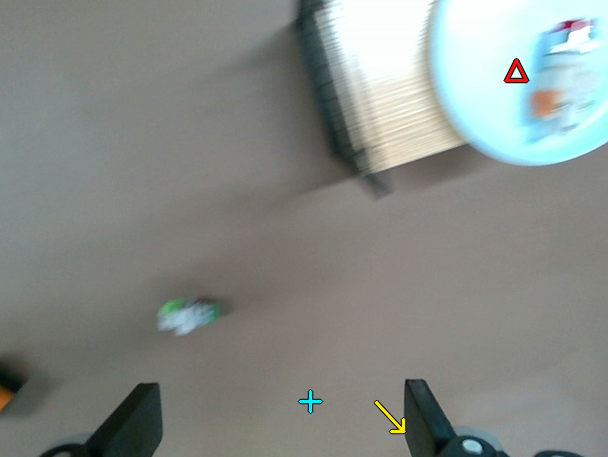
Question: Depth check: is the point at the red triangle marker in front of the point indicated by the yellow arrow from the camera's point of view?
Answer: yes

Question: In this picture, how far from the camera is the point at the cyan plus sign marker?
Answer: It's about 0.594m away.

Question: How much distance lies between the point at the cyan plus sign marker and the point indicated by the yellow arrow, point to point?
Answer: ~0.156m

